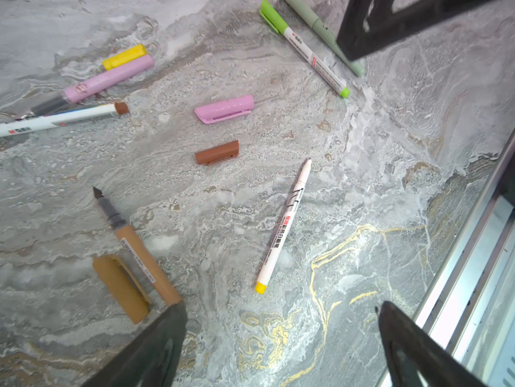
1. Imagine wiping the image blank with a sideways stroke beginning at the right border. Does the brown-end pen seen at (52,120) vanish ahead of the centre point?
no
2. When handing tools across in bottom-to-top image order, which of the brown-end pen seen at (52,120) or the yellow-end pen seen at (283,227) passes over first?
the yellow-end pen
3. If the yellow cap seen at (125,57)'s image x-coordinate (increasing rightward) were mistakenly reported using the yellow-end pen seen at (283,227)'s, would the value be too large or too small?
too large
4. Sorting the image centre and the pink pen seen at (106,80) by x descending, which comes first, the centre or the object?
the centre
5. Reading the camera's view from left to right, is the gripper reached before the brown-end pen seen at (52,120)?
no
6. Moving the center of a region of interest from the brown cap seen at (217,153) over to the yellow cap seen at (125,57), is the horizontal move to the left or right?
left
